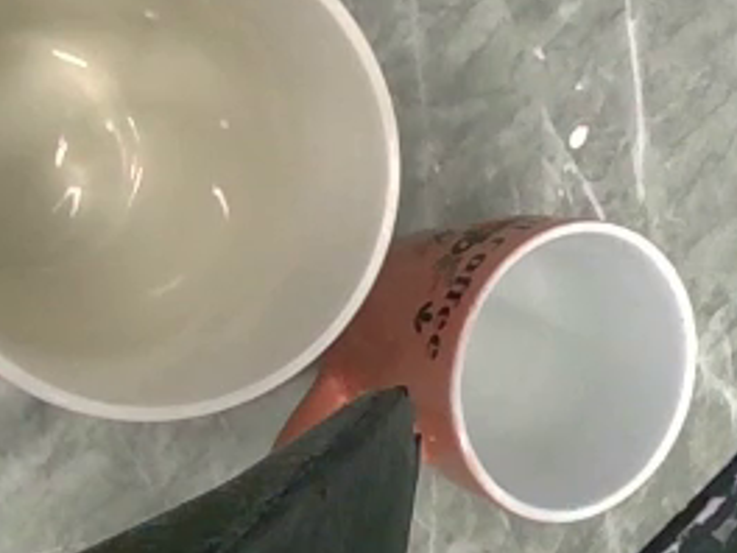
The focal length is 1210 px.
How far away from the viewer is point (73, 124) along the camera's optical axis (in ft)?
0.974

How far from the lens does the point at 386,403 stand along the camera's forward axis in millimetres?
140

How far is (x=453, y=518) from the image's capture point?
361mm

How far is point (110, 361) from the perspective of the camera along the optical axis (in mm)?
232

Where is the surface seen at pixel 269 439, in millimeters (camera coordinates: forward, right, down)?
(332, -24, 43)

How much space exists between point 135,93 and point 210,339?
0.272ft

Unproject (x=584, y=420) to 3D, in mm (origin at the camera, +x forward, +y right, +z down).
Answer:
(300, 54, 36)

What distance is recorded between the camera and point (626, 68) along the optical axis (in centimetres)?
37.9

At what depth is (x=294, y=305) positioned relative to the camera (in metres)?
0.234

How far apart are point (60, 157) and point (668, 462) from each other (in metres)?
0.219

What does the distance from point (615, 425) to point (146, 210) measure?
122 mm

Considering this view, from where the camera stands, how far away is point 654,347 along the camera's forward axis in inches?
11.47

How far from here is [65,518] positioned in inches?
12.21

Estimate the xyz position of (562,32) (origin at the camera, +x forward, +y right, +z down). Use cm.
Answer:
(36.5, 5.9, -7.5)

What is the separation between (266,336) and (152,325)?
33 millimetres

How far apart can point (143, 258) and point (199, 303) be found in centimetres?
4.0

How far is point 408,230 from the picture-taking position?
347 millimetres
